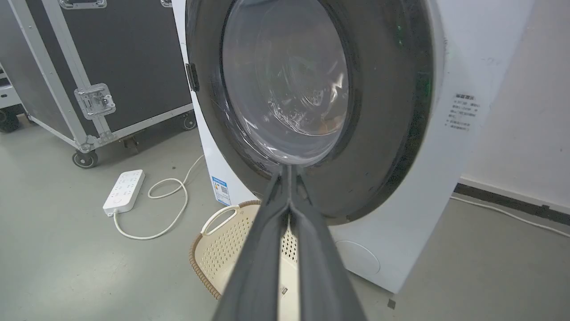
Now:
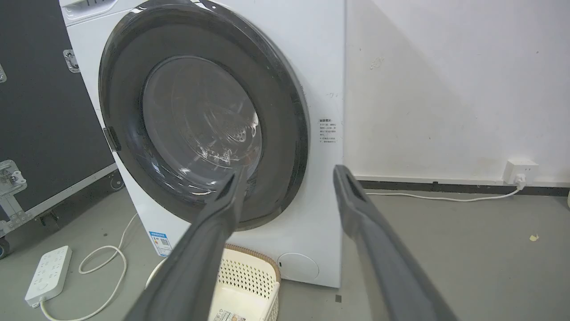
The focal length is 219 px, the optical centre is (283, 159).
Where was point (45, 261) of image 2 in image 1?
[122, 178]
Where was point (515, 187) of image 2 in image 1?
out of view
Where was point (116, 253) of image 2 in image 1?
[180, 187]
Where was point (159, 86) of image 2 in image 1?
[248, 22]
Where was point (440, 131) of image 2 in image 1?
out of view
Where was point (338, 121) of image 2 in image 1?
[485, 101]
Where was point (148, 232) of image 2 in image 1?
[211, 177]
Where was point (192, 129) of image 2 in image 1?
[275, 80]
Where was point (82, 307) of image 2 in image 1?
[145, 228]
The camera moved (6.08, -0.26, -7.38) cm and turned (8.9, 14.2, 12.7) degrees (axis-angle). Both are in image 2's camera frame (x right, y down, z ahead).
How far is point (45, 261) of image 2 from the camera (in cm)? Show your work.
Same point in image 1: (122, 178)
Lens distortion: too large to triangulate
Depth by eye ≈ 77.3 cm
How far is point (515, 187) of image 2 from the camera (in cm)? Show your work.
Same point in image 1: out of view, so can't triangulate
Depth by eye ≈ 84.4 cm
